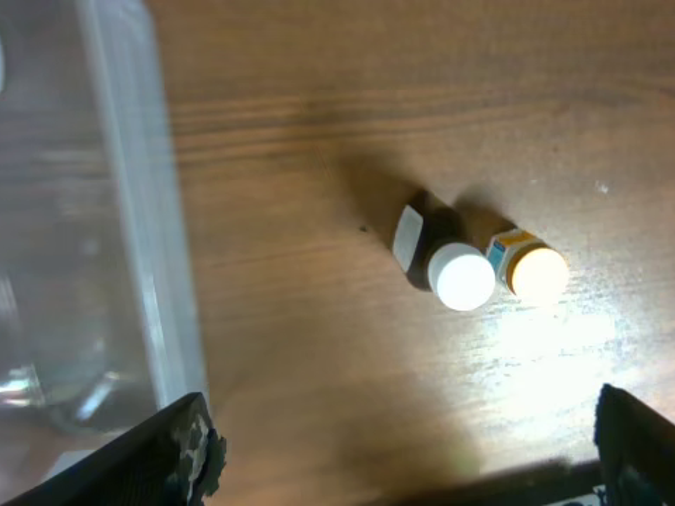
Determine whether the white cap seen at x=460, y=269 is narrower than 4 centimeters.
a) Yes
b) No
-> a)
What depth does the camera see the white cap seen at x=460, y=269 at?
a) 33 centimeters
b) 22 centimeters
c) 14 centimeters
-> b)
